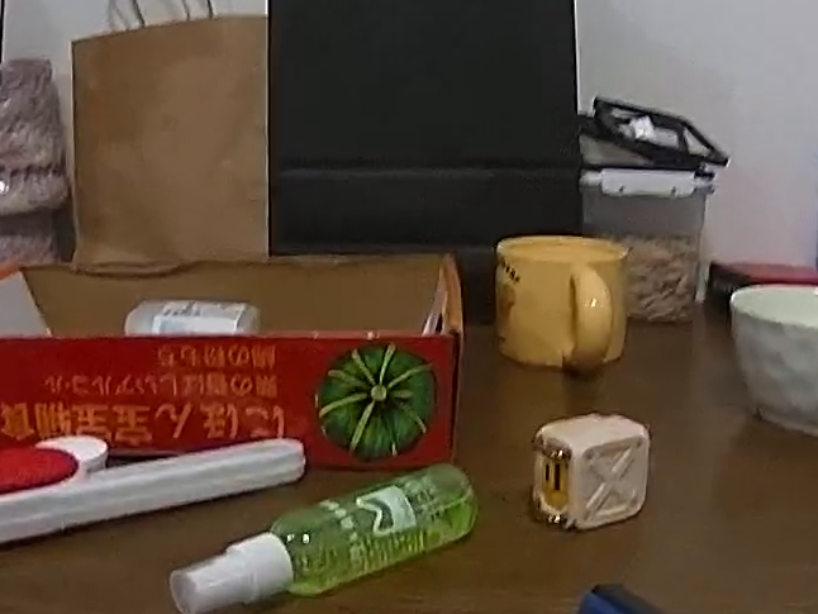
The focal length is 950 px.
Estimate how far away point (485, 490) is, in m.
0.44
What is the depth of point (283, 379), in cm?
46.2
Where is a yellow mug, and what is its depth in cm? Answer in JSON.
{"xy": [562, 298], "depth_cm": 61.3}
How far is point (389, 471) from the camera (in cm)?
46.8
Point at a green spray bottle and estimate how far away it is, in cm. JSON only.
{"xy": [343, 538], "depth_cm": 34.9}
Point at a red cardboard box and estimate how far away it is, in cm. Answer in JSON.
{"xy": [151, 408], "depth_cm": 47.8}
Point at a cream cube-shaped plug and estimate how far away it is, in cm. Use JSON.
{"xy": [590, 474], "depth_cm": 38.6}
